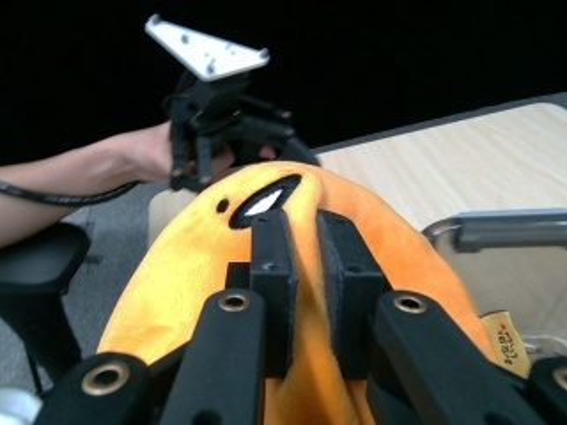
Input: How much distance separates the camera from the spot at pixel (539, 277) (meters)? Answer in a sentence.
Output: The range from the camera to the spot at pixel (539, 277) is 0.301 m.
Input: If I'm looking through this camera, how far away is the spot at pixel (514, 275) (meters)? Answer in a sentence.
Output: Relative to the camera, the spot at pixel (514, 275) sits at a depth of 0.301 m.
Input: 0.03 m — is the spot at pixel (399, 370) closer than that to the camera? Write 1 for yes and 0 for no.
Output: 0
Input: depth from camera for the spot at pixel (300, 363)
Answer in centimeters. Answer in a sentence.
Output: Looking through the camera, the spot at pixel (300, 363) is about 8.1 cm away.
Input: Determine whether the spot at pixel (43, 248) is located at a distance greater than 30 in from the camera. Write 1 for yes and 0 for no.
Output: 0
